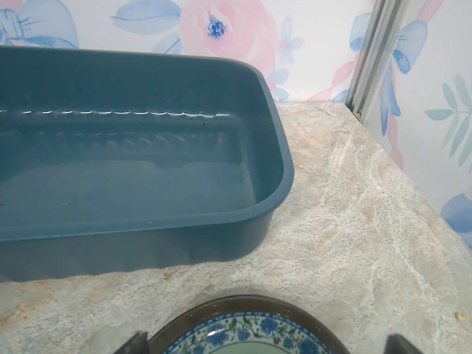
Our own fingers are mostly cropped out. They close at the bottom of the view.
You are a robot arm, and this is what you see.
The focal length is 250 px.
Describe the move, relative to the hand, that would put the fingertips at the teal bin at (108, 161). Measure in metres. Roughly is fine. Answer in JSON. Positive means left and down and forward.
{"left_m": 0.18, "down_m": -0.01, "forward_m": 0.20}

